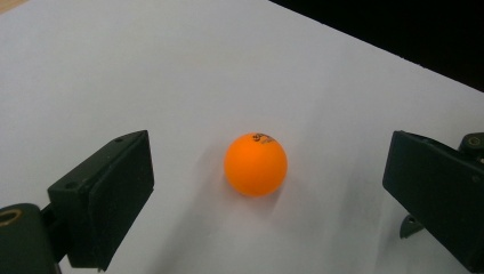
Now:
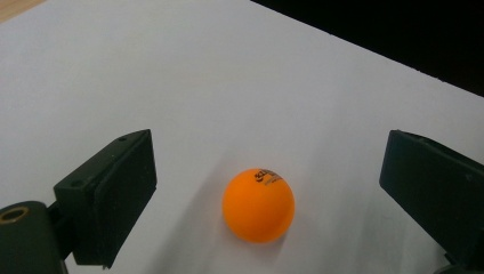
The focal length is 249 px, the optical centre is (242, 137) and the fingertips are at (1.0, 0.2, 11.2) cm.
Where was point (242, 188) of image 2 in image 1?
[241, 148]
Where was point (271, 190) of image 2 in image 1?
[266, 149]
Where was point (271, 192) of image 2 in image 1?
[266, 151]
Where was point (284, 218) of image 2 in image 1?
[279, 174]
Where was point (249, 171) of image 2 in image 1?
[247, 135]
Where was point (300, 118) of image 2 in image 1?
[293, 95]
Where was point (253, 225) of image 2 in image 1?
[252, 178]
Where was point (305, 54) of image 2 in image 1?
[299, 41]
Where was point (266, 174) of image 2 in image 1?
[262, 136]
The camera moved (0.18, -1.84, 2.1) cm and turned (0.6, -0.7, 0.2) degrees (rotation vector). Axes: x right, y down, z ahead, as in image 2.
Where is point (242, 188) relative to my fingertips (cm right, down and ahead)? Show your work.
Match in image 1: (241, 148)
Lens distortion: small
Corrected for the turn = (241, 148) rotated by (-0.6, 0.7, -0.2) degrees = (244, 151)
Disparity in y = 151 − 188 = -37 px
Pixels from centre = 151 − 137 = 14 px
Depth = (focal length × move down − pixels from centre × move ahead) ÷ disparity = (249 × (-1.84) − 14 × 2.1) ÷ (-37) = (-458.16 − 29.4) ÷ (-37) = -487.56 ÷ (-37) = 13.2 cm
Right of the camera = (x − centre x) × depth ÷ focal length = (242 − 242) × 13.2 ÷ 249 = 0.0 cm
Down from the camera = (y − centre y) × depth ÷ focal length = (188 − 137) × 13.2 ÷ 249 = 2.7 cm
Offset = (right, down, depth) − fingertips = (0.0, 2.7, 13.2) − (1.0, 0.2, 11.2) = (-1.0, 2.5, 2.0) cm
If I closed now, would that point be between the fingertips? no
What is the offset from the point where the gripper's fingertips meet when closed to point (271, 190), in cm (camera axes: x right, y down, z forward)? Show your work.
Match in image 1: (266, 149)
Lens distortion: small
Corrected for the turn = (266, 149) rotated by (-0.6, 0.7, -0.2) degrees = (269, 152)
Disparity in y = 152 − 190 = -38 px
Pixels from centre = 152 − 137 = 15 px
Depth = (focal length × move down − pixels from centre × move ahead) ÷ disparity = (249 × (-1.84) − 15 × 2.1) ÷ (-38) = (-458.16 − 31.5) ÷ (-38) = -489.66 ÷ (-38) = 12.9 cm
Right of the camera = (x − centre x) × depth ÷ focal length = (271 − 242) × 12.9 ÷ 249 = 1.5 cm
Down from the camera = (y − centre y) × depth ÷ focal length = (190 − 137) × 12.9 ÷ 249 = 2.7 cm
Offset = (right, down, depth) − fingertips = (1.5, 2.7, 12.9) − (1.0, 0.2, 11.2) = (0.5, 2.5, 1.7) cm
If I closed now, would that point be between the fingertips? no
